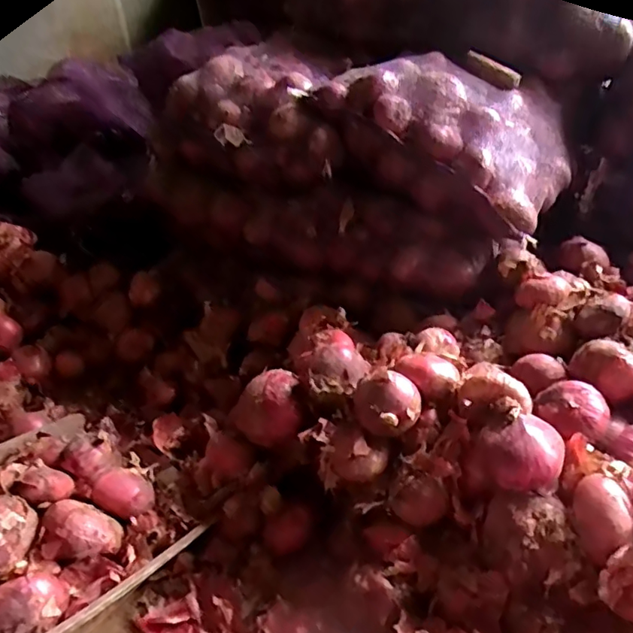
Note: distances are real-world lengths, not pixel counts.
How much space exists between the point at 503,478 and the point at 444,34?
848 millimetres

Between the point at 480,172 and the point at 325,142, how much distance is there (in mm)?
264

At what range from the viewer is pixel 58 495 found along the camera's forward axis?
2.497 ft

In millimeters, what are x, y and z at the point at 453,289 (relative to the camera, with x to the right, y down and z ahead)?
(231, -46, 908)

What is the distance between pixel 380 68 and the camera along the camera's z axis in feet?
3.058

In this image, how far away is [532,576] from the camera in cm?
59.0

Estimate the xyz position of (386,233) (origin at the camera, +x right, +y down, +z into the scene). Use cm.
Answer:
(12.5, -14.7, 95.5)

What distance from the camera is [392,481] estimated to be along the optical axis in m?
0.704

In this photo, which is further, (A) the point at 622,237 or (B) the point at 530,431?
(A) the point at 622,237

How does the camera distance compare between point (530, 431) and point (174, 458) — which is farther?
point (174, 458)

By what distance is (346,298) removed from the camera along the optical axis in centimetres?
98.3

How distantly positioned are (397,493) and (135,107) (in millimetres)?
1331

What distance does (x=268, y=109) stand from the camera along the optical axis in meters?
0.999

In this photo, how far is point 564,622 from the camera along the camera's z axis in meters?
0.570

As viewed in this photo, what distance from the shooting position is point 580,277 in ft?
2.988

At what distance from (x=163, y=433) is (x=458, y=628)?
540 mm

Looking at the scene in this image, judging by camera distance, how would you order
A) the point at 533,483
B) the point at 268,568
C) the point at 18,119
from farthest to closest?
1. the point at 18,119
2. the point at 268,568
3. the point at 533,483

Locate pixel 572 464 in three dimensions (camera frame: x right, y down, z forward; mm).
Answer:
(296, 171, 623)

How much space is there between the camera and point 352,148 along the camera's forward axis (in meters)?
0.926

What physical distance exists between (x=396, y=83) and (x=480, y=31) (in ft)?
0.798

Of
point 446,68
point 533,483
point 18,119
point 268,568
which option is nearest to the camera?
point 533,483

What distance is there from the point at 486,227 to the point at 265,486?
1.820 feet

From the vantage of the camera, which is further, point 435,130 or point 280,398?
point 435,130
